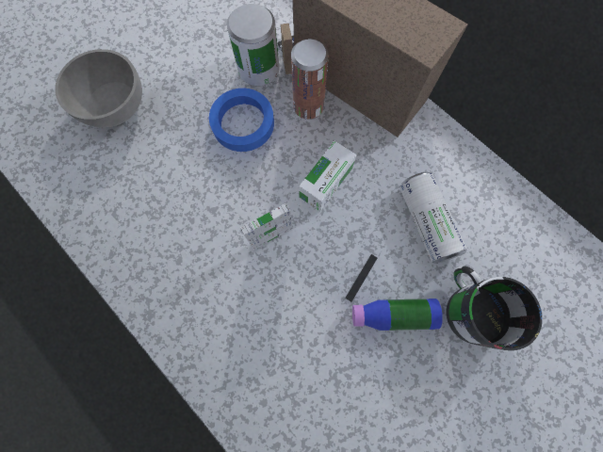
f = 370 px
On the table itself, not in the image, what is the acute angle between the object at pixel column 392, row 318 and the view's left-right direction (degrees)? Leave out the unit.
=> 1
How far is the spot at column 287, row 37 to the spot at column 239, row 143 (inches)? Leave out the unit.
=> 7.2
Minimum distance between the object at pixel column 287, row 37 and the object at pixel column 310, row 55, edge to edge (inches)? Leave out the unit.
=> 1.8
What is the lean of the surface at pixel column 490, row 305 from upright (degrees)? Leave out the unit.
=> 90
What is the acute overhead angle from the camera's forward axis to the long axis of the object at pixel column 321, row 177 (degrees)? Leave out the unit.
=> 37
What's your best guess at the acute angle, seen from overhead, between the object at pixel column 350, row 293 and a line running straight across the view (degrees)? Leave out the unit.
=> 58
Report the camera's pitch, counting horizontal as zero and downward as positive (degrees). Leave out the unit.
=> 75
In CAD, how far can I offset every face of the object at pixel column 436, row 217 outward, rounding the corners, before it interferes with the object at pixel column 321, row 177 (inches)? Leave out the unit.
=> 3.2
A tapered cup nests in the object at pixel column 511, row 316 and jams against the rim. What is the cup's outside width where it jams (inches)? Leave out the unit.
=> 3.4
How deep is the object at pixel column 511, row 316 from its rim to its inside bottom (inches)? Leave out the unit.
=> 3.2
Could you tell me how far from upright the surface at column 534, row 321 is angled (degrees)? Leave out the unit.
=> 2
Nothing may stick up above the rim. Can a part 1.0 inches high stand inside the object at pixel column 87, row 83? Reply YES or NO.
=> YES
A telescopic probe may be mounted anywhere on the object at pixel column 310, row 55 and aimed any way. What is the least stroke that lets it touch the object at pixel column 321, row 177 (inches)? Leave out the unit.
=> 2.9
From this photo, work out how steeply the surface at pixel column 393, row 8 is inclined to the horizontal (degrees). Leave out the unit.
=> 0
